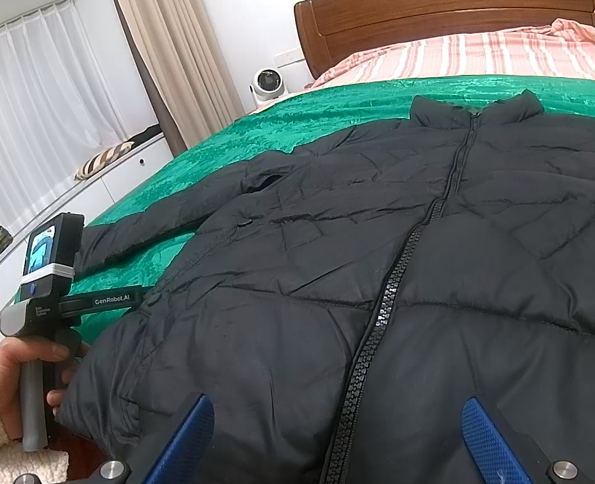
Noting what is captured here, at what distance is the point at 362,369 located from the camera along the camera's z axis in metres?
0.14

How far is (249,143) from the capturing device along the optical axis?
81.3 cm

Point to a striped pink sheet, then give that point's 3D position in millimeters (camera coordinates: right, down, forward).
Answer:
(473, 56), at (718, -848, 1223)

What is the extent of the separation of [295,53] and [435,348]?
245.1cm

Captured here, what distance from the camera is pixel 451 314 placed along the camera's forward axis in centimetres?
14.2

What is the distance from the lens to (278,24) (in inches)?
82.26

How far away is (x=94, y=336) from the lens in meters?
0.33

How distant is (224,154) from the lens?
80.5 cm

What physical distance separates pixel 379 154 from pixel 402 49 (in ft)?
4.79

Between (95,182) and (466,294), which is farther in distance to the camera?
(95,182)

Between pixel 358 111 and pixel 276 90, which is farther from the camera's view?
pixel 276 90

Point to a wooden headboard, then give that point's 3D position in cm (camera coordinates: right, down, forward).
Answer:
(450,11), at (73.9, -127.0, 141.7)

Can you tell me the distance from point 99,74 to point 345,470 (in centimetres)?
317.6

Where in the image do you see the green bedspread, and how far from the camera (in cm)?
(332, 112), 78.1 cm

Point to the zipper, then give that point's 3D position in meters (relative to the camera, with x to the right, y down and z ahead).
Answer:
(388,304), at (0.044, 0.030, 0.163)

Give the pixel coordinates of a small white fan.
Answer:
[267,84]

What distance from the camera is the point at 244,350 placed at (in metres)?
0.17

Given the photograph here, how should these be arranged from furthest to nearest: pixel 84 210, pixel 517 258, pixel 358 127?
pixel 84 210, pixel 358 127, pixel 517 258

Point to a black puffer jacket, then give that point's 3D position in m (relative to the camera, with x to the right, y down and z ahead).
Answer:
[473, 310], at (0.079, 0.029, 0.140)

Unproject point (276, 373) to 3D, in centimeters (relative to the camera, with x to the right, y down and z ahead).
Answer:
(-1.1, 6.1, 15.5)

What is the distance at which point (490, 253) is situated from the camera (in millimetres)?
165

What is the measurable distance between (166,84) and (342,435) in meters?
2.50

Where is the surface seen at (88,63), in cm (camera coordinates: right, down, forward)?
(-174.8, -153.9, 221.6)
